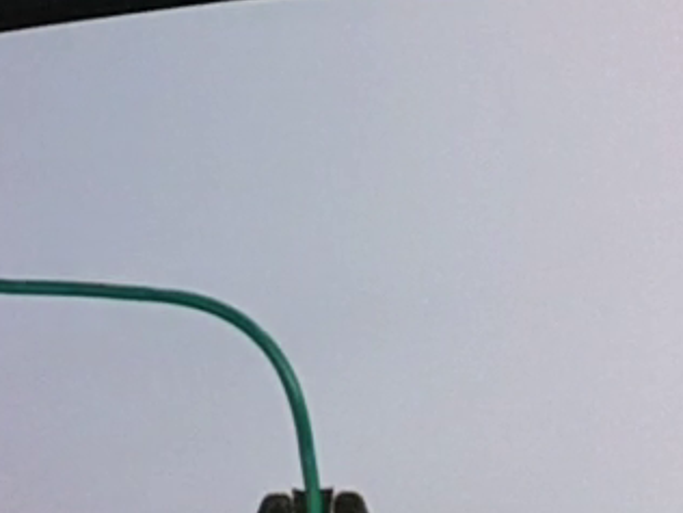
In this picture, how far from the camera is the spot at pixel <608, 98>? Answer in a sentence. In this image, the depth of the spot at pixel <608, 98> is roughly 0.587 m.
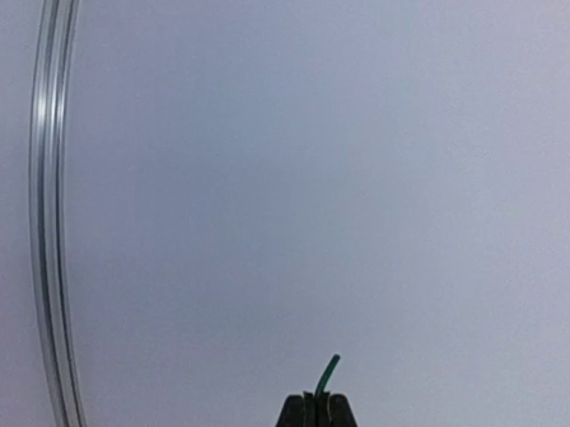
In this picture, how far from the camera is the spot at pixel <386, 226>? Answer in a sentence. In this image, the depth of the spot at pixel <386, 226> is roughly 0.475 m.
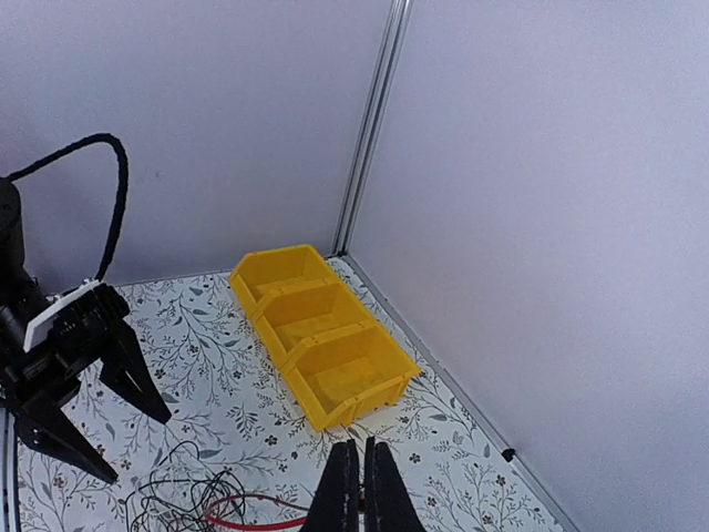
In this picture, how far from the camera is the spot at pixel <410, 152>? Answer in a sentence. In this image, the depth of the spot at pixel <410, 152> is roughly 0.709 m.
